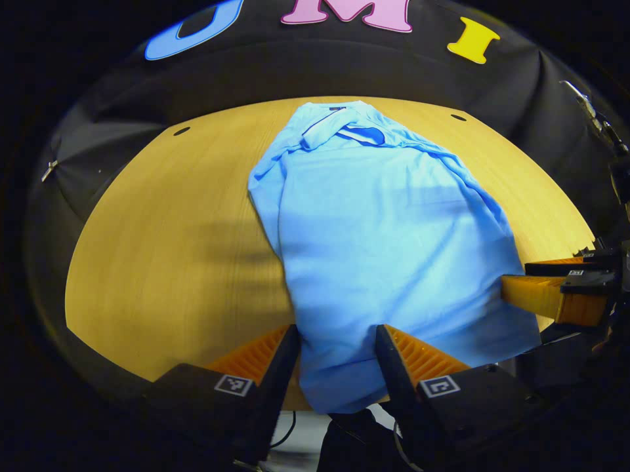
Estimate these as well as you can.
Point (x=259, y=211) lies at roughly 20 centimetres from the camera.
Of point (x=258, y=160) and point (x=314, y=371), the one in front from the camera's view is point (x=314, y=371).
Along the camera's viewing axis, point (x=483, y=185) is 22 centimetres out.
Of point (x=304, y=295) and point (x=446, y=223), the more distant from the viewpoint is point (x=446, y=223).
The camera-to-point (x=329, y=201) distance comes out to 20 centimetres.
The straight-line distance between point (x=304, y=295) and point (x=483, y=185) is 29 centimetres.
